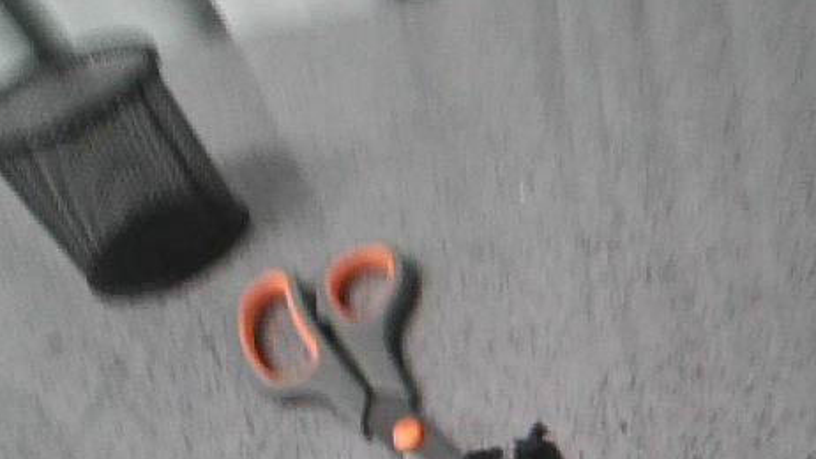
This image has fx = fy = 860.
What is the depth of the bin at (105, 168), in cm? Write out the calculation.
Actual size ≈ 7.8 cm
Edge pixels: (34, 215), (187, 124)
Size in the image = √((187 − 34)² + (215 − 124)²) = 178 px
Distance from the camera = focal length × actual size ÷ size in the image = 860 × 7.8 ÷ 178 = 37.7 cm
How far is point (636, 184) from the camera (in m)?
0.371
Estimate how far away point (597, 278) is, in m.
0.334
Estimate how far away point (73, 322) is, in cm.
40.5
